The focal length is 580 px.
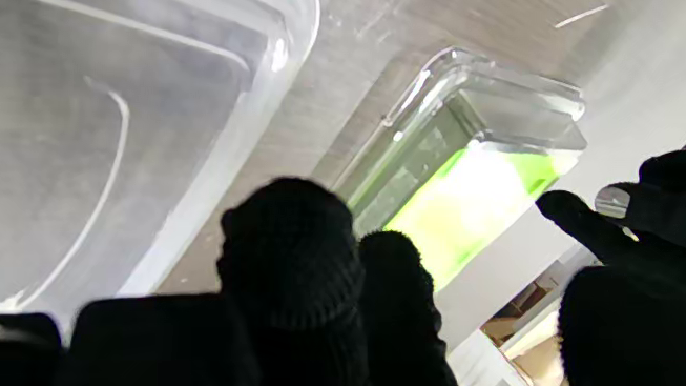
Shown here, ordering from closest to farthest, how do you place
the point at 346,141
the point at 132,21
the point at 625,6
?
the point at 132,21
the point at 346,141
the point at 625,6

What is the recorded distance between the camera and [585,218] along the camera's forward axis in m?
0.298

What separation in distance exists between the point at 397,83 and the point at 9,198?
0.423 ft

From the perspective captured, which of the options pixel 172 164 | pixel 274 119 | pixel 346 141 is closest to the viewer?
pixel 172 164

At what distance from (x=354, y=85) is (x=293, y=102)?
2.4 cm

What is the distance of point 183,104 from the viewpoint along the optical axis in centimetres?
13.2

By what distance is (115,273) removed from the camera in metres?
0.165

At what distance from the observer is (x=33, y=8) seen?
0.306ft

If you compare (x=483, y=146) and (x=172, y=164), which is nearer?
(x=172, y=164)

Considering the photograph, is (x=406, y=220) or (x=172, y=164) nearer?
(x=172, y=164)

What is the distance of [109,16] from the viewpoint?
104mm

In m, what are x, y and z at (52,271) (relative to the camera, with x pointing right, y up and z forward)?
(-0.079, -0.021, 0.147)

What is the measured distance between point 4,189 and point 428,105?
0.149 metres

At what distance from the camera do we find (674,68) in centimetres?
41.1

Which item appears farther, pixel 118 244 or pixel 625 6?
pixel 625 6

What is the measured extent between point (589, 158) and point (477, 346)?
1.874 ft

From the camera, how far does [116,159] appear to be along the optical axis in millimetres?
132

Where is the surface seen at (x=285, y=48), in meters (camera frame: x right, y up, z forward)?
(-0.014, 0.034, 0.139)

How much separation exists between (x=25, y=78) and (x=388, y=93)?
0.125 metres

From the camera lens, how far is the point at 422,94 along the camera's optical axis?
0.216 meters

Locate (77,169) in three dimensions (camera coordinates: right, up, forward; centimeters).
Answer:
(-6.2, 0.6, 12.7)

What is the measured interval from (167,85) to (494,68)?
0.151 metres

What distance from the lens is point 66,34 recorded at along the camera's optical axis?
0.101 meters
